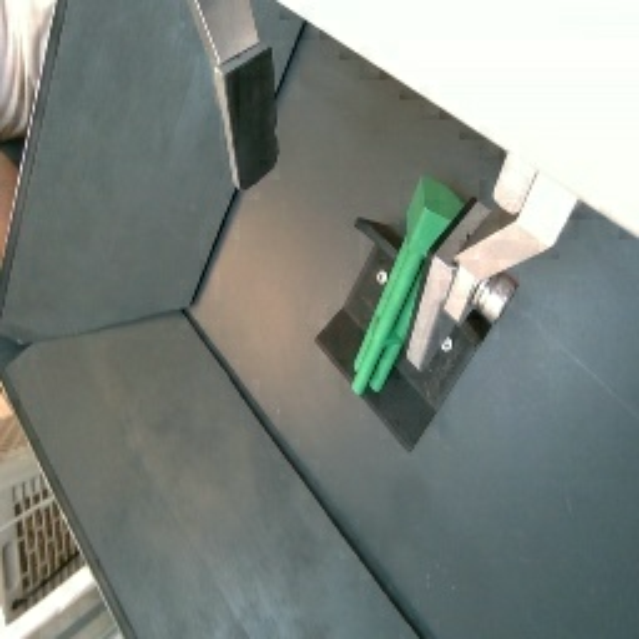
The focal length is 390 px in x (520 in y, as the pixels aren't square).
| distance camera to the surface at (463, 602) | 14.6 inches |
| viewer distance to the surface at (373, 245) | 15.3 inches |
| the surface at (487, 535) distance from lens | 14.0 inches |
| the surface at (350, 260) depth | 15.8 inches |
